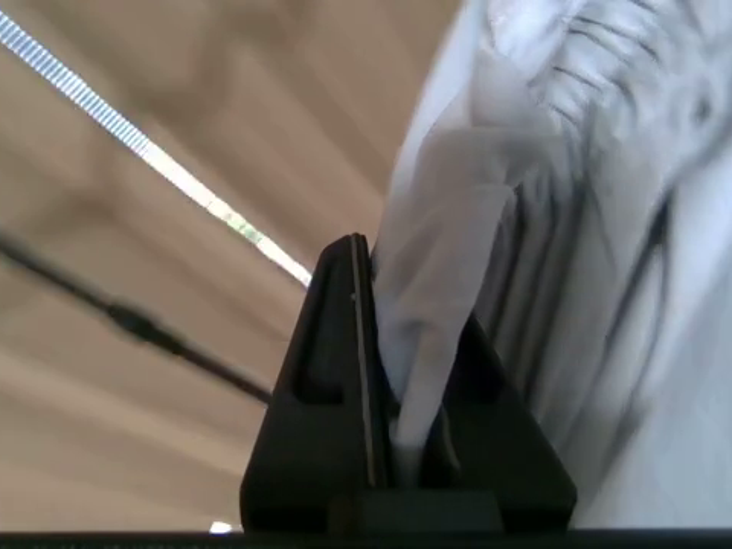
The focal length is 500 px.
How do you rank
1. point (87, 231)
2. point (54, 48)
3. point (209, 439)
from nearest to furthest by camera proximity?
point (54, 48)
point (87, 231)
point (209, 439)

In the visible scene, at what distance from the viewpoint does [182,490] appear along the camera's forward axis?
3.693 feet

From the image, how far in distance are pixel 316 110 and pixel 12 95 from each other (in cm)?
40.0

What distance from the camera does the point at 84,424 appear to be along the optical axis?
0.908m

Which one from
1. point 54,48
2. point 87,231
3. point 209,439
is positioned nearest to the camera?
point 54,48

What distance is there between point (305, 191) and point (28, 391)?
1.919ft

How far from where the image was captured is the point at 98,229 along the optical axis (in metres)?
0.729

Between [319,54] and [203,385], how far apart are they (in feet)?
2.153

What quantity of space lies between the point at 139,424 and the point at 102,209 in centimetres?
46.3

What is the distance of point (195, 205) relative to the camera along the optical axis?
0.755 m

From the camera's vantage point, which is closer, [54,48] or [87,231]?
[54,48]

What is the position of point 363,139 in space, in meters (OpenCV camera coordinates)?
(-0.005, -0.228, 0.837)

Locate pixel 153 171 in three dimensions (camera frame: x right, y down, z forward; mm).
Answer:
(-308, -149, 701)

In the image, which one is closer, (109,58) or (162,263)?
(109,58)

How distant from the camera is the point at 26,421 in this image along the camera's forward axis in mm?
846

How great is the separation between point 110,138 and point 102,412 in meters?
0.532

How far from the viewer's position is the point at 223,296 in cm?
91.1

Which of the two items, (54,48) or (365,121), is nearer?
(54,48)

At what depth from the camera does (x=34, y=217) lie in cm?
66.6

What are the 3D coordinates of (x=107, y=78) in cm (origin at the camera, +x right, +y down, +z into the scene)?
(-32.9, -25.0, 61.2)

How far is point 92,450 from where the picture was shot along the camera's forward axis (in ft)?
3.100

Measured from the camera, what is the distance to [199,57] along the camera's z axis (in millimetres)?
658

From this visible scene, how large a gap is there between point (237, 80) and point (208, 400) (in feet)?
2.108
